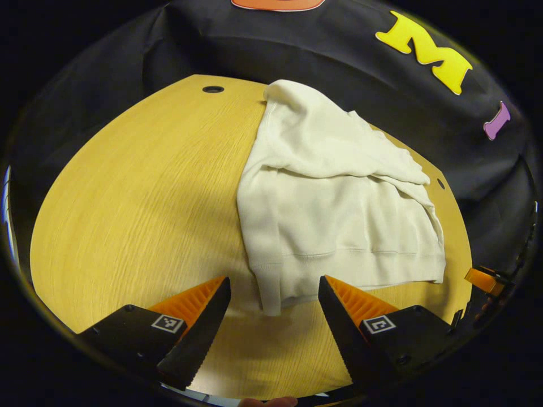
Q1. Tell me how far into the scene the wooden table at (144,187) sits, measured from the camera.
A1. 17.4cm

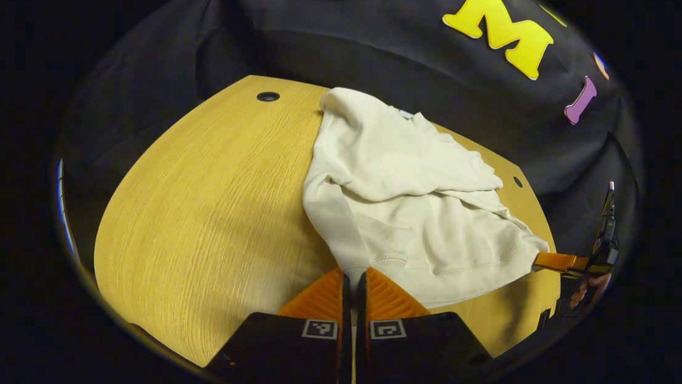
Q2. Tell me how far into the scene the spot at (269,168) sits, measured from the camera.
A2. 26.0cm

